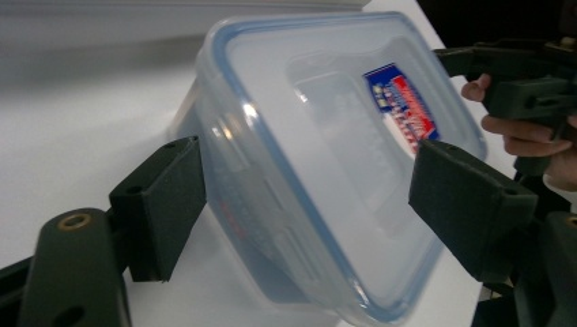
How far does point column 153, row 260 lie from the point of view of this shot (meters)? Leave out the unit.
0.074
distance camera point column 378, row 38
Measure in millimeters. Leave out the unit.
170
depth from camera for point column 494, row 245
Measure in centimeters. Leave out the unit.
7.4
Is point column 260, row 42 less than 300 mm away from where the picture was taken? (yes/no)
Yes.
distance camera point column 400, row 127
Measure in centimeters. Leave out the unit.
14.3
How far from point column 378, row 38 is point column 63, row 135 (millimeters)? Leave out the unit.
164
